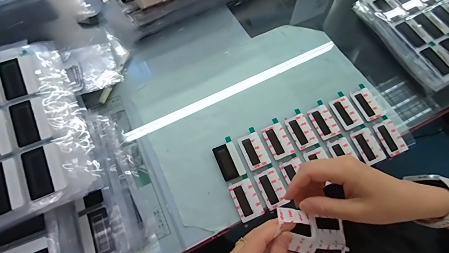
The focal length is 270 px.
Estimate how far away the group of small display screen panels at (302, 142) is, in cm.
40.8
